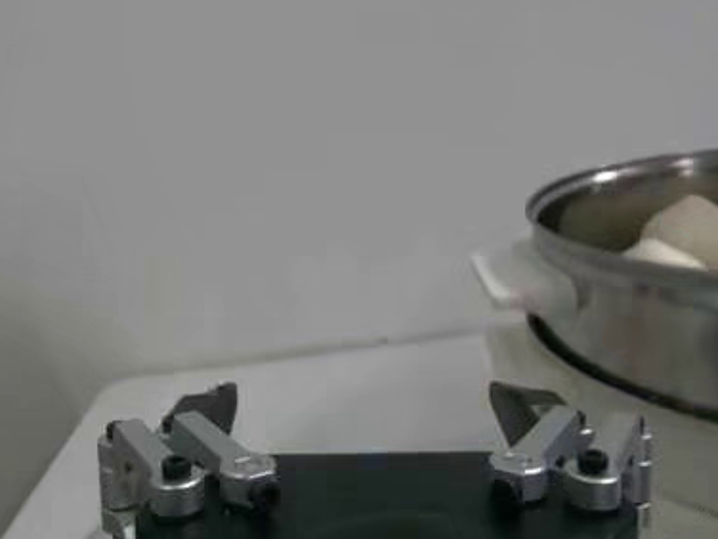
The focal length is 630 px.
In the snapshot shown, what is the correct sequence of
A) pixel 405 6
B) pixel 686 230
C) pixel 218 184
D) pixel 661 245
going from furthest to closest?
1. pixel 218 184
2. pixel 405 6
3. pixel 686 230
4. pixel 661 245

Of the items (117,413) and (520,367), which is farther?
(117,413)

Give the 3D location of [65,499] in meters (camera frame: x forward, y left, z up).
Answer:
(0.536, 0.254, -0.199)

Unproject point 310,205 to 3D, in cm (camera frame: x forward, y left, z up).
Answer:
(69.6, 5.5, 7.1)

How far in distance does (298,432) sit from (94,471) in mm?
190

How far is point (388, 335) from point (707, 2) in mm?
492

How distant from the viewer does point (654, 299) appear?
0.973 ft

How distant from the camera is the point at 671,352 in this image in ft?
0.979

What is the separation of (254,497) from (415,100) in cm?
57.1

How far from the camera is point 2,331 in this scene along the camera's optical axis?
719mm

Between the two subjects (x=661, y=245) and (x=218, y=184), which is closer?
(x=661, y=245)

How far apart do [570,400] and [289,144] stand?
422 millimetres

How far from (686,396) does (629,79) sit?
47.6 centimetres

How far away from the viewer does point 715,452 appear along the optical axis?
0.301m

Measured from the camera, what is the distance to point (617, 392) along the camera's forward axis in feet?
1.070

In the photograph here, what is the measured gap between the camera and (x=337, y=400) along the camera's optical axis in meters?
0.643

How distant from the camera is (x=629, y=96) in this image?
26.76 inches

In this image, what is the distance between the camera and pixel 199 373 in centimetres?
73.4

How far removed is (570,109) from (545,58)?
0.062 m

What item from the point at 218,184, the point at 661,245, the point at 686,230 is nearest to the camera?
the point at 661,245

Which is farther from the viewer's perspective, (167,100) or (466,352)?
(466,352)

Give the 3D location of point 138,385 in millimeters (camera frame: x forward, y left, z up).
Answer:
(722, 257, -134)

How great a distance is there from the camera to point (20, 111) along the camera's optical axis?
64.4 cm
